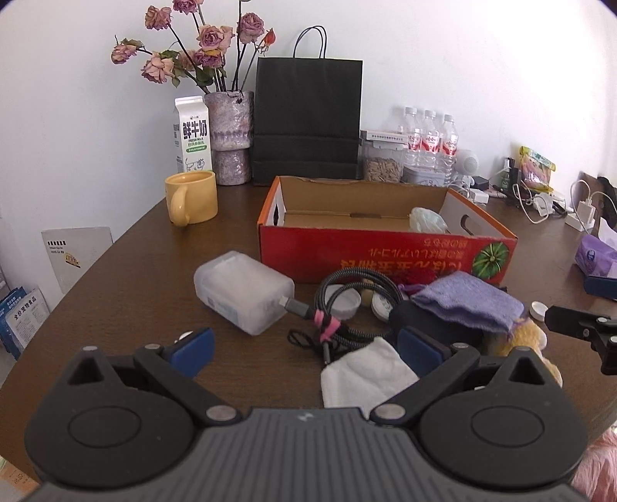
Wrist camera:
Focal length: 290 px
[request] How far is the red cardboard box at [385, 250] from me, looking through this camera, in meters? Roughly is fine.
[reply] roughly 0.30 meters
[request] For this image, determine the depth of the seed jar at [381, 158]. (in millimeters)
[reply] roughly 669 millimeters
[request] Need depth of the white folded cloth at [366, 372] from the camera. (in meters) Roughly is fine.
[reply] roughly 0.20 meters
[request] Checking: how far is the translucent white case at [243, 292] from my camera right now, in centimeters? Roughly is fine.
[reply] roughly 25 centimeters
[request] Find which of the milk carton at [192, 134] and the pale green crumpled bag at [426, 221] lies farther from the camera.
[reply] the milk carton
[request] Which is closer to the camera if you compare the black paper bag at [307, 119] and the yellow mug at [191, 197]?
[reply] the yellow mug
